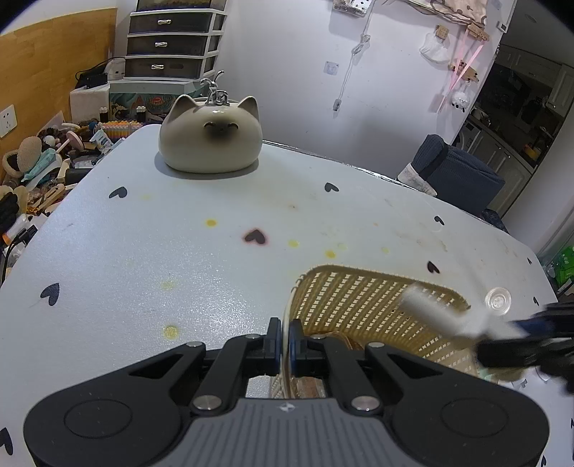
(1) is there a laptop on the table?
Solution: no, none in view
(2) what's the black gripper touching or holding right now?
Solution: the rim/side of the beige basket
(3) How far away from the viewer does the spot at x=456, y=176 sit? Roughly is fine.
Solution: I'd say 715 mm.
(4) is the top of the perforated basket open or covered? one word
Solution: open
